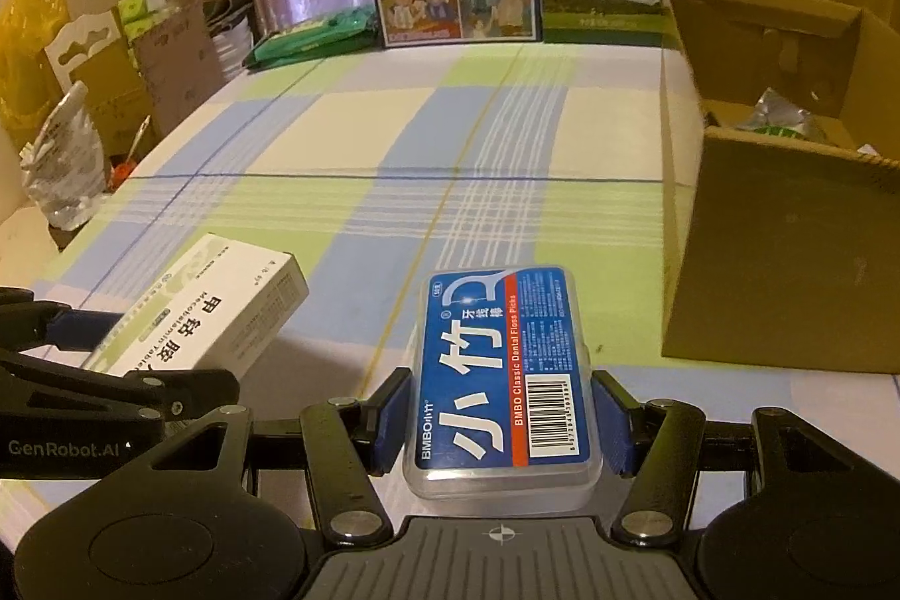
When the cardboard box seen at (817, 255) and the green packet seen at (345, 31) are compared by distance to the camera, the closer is the cardboard box.
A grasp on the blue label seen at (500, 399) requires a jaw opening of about 43 mm.
